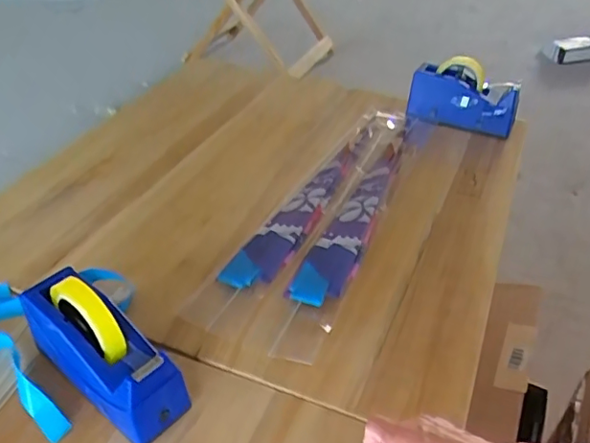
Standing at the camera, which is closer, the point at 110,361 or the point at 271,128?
the point at 110,361

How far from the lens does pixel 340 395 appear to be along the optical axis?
24.72 inches

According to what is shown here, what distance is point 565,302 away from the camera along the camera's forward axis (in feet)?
4.86

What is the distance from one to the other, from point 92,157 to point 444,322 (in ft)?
2.07

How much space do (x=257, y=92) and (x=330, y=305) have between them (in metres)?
0.59

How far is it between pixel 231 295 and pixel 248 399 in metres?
0.15

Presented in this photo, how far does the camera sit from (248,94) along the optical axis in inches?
44.51

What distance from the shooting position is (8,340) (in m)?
0.66

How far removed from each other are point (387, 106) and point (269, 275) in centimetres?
59.6

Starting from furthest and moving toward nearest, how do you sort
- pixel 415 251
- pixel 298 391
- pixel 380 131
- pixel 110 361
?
pixel 380 131, pixel 415 251, pixel 298 391, pixel 110 361

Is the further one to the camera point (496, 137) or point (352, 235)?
point (496, 137)

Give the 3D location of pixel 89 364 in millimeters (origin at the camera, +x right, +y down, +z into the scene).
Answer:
(-211, 147, 570)

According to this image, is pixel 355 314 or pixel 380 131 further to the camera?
pixel 380 131

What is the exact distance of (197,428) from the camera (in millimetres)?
593

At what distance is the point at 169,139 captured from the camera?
3.297ft

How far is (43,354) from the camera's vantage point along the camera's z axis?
65.8 cm

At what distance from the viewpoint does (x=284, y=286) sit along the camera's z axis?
0.74 meters

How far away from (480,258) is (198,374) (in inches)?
16.22

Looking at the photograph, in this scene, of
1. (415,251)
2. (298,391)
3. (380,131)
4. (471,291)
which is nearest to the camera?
(298,391)

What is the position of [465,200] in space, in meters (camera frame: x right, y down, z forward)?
(0.286, -0.035, 0.931)

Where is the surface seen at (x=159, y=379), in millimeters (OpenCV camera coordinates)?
(-136, 158, 555)

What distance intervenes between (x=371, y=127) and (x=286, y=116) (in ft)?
0.69

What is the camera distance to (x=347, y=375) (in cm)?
64.5
